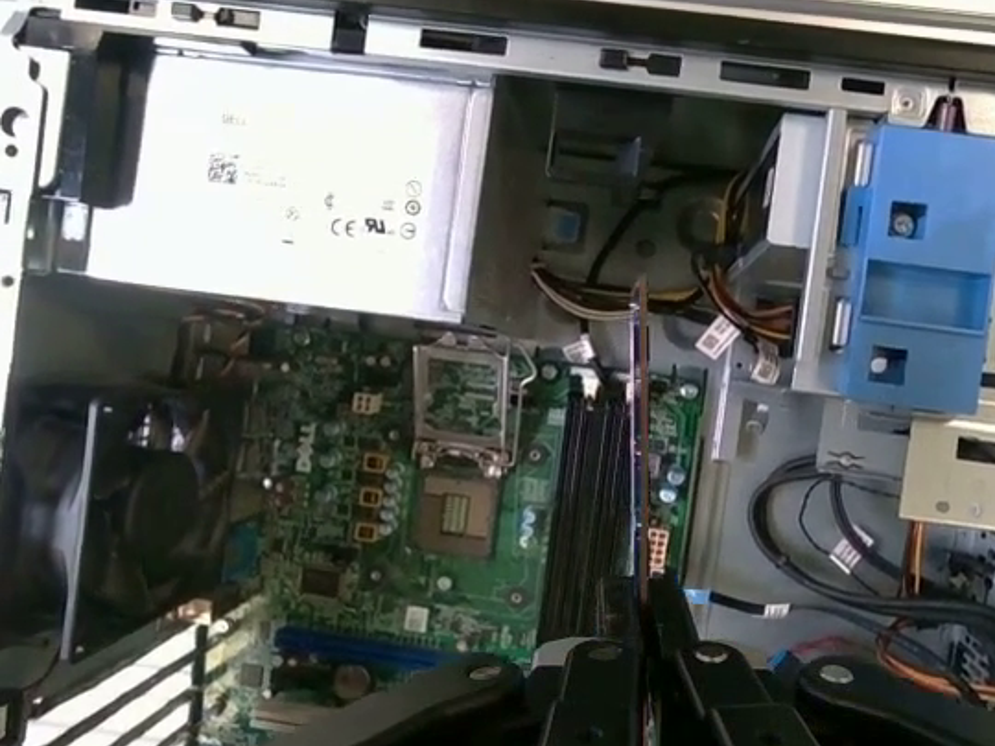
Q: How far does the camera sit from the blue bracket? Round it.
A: Roughly 21cm.
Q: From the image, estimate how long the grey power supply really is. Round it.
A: Roughly 11cm.
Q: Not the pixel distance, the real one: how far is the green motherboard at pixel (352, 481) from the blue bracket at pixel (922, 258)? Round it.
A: Roughly 29cm.
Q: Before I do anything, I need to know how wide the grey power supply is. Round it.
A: Roughly 7cm.
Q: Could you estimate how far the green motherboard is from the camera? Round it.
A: Roughly 38cm.
